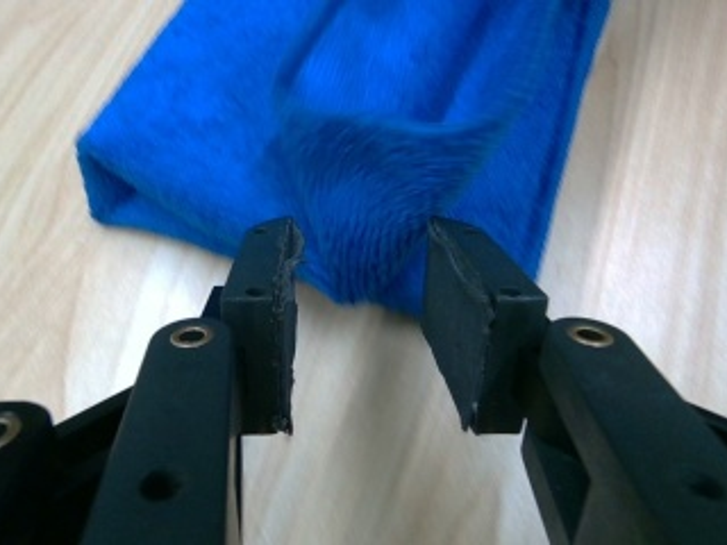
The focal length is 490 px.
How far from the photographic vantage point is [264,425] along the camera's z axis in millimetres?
84

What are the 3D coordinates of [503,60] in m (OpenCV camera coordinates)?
(0.046, -0.070, 0.167)

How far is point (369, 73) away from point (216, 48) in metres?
0.063

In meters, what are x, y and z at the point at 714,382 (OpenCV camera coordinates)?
(0.085, 0.027, 0.127)

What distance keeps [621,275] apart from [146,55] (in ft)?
0.597

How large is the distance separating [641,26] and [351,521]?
7.28 inches

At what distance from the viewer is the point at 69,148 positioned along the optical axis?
176mm

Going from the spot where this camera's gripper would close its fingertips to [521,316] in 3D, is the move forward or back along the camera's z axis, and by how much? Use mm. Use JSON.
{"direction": "back", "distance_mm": 29}

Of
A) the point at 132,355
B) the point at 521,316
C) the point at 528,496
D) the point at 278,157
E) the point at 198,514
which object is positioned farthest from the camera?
the point at 278,157

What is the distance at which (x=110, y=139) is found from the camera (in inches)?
6.35

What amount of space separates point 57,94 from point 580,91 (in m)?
0.194

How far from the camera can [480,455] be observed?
12.3cm

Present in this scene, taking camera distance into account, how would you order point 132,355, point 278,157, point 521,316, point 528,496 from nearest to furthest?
point 521,316 < point 528,496 < point 132,355 < point 278,157

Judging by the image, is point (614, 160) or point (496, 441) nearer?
point (496, 441)

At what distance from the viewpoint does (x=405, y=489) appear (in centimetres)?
12.1

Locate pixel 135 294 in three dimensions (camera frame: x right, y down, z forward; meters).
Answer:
(-0.071, 0.007, 0.148)

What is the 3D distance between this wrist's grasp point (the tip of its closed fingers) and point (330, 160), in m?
0.039

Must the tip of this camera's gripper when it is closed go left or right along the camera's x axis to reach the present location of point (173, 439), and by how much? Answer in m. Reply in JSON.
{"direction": "left", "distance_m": 0.019}

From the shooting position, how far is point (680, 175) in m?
0.151

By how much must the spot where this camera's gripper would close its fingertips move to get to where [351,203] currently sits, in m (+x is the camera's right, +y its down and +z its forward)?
(0.000, -0.015, 0.029)

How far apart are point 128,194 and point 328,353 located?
0.089 meters

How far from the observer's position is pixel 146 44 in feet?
0.641

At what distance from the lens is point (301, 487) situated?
12.3 cm

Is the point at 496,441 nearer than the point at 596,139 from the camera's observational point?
Yes

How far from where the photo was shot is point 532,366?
81mm

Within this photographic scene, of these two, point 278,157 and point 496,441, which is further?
point 278,157

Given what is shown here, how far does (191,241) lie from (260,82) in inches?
2.60
